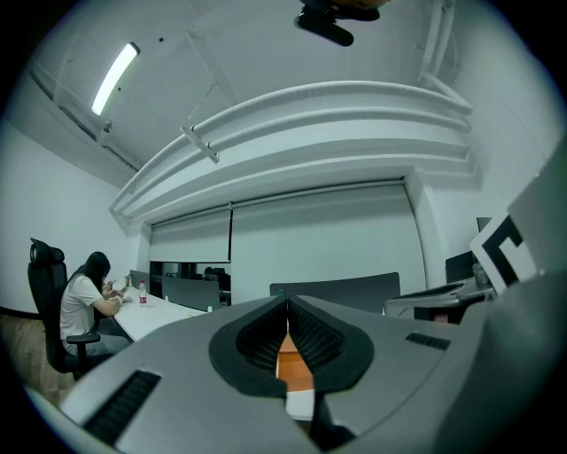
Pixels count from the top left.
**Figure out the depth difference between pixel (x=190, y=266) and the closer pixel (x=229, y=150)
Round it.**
15 in.

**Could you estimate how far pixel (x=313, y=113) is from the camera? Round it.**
29 in.

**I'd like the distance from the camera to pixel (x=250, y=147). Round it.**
45 in.

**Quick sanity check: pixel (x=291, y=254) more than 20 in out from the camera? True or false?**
True.

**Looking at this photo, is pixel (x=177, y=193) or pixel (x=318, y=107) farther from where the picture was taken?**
Pixel (x=177, y=193).

